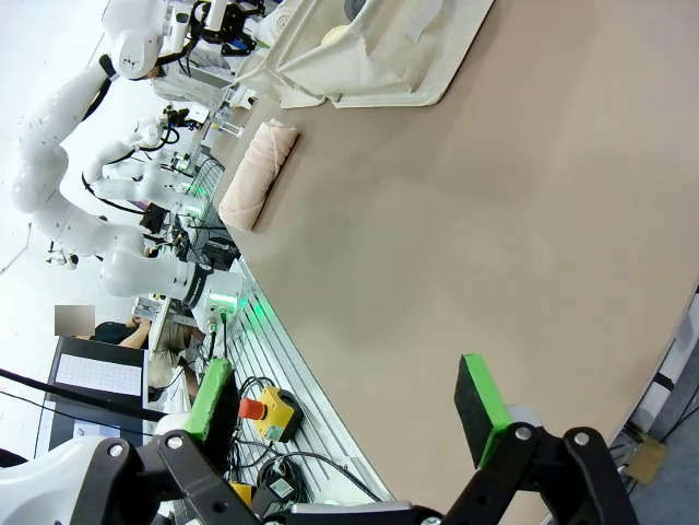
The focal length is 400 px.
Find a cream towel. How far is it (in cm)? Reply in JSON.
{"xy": [241, 205], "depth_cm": 71.0}
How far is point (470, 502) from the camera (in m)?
0.08
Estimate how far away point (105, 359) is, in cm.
118.1
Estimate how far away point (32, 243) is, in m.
3.48
